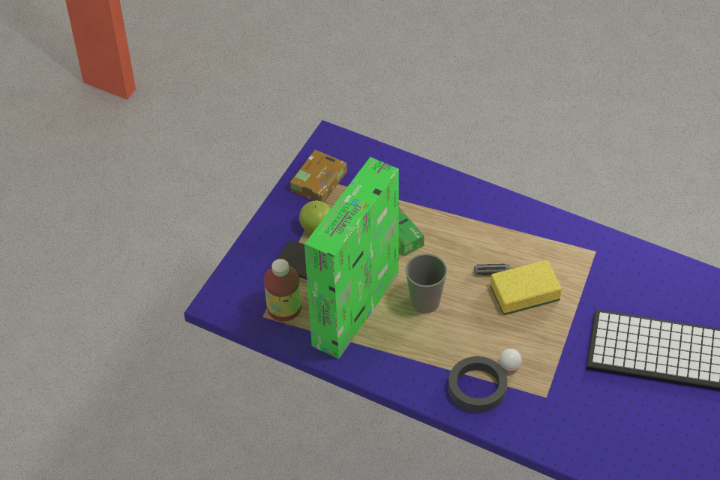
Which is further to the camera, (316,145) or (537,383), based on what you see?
(316,145)

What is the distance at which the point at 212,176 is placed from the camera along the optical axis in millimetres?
4308

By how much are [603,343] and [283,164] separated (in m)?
1.559

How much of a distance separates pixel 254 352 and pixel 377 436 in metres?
0.381

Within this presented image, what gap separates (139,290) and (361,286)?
1.280m

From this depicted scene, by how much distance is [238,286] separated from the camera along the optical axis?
3079 millimetres

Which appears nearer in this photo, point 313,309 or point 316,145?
point 313,309

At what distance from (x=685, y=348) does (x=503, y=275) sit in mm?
356

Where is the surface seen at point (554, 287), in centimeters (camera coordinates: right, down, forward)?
(35.9, 8.8, 301.7)

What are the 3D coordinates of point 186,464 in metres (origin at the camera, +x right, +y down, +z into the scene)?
(-0.400, 0.517, 3.766)

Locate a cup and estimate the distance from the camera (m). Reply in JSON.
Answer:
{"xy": [426, 281], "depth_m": 3.043}

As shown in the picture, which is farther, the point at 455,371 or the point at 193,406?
the point at 193,406

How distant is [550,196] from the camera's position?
4.245 m

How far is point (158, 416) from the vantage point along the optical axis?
384.8 cm

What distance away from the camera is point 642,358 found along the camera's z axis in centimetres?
294.0

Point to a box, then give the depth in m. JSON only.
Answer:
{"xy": [353, 256], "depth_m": 2.823}

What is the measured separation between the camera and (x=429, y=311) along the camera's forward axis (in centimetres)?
302.8

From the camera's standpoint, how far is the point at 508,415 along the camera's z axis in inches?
113.78

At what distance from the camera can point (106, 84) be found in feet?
14.683
